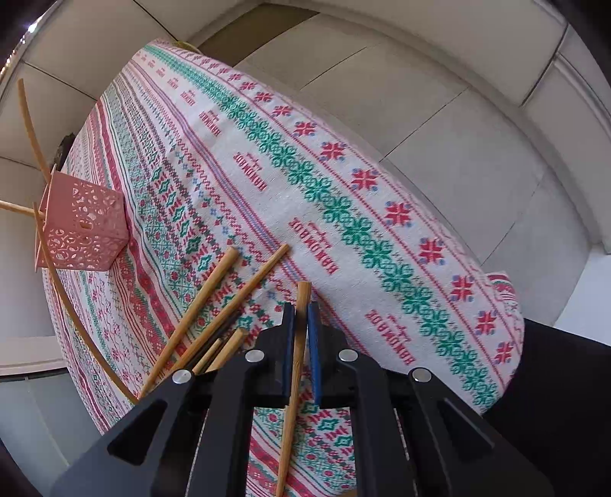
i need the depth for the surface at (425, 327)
It's about 11.1 cm away.
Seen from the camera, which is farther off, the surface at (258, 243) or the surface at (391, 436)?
I'd go with the surface at (258, 243).
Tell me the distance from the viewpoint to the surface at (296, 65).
51.1 cm from the camera.
